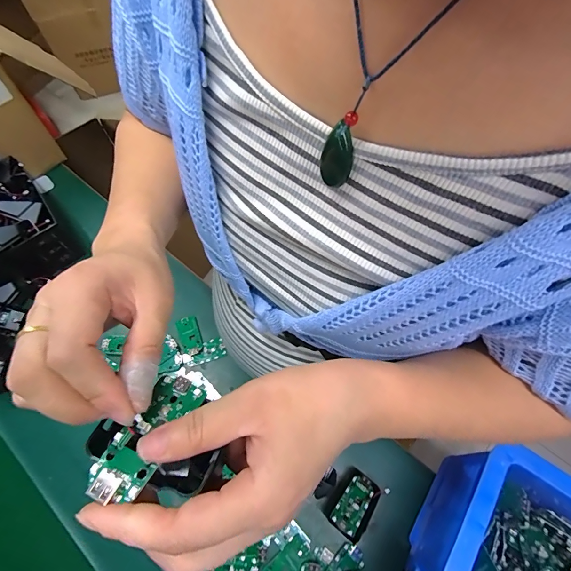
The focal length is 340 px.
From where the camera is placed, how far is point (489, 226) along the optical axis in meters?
0.146

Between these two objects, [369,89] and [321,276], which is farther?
[321,276]

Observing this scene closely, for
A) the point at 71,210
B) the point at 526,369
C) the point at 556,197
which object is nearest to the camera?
the point at 556,197

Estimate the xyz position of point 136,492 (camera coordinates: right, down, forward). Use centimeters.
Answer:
(-6.6, 9.2, 15.1)

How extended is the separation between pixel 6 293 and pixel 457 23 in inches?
25.94

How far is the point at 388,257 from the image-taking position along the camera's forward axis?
17.9 centimetres

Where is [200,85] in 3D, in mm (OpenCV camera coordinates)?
(-46, -108, 184)

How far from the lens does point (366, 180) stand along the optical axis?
16.5 centimetres

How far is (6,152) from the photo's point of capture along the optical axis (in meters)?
0.618

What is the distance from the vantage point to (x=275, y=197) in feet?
0.661

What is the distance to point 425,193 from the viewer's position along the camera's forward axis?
15.1 centimetres

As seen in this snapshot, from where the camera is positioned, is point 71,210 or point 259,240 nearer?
point 259,240

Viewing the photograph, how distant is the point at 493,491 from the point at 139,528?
1.026 ft

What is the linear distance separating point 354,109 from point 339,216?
0.053 meters

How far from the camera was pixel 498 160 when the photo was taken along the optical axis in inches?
5.10

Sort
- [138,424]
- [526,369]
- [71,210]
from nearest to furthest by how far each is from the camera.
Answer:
[138,424] → [526,369] → [71,210]

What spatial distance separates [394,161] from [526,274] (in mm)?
73

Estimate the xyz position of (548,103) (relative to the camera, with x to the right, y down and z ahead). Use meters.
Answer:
(0.088, -0.061, 0.114)

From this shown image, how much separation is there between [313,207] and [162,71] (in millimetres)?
121

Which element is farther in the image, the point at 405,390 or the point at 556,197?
the point at 405,390

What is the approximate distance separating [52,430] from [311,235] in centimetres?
50.5

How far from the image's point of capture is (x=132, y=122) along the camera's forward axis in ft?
1.047

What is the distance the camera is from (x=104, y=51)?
196.8cm
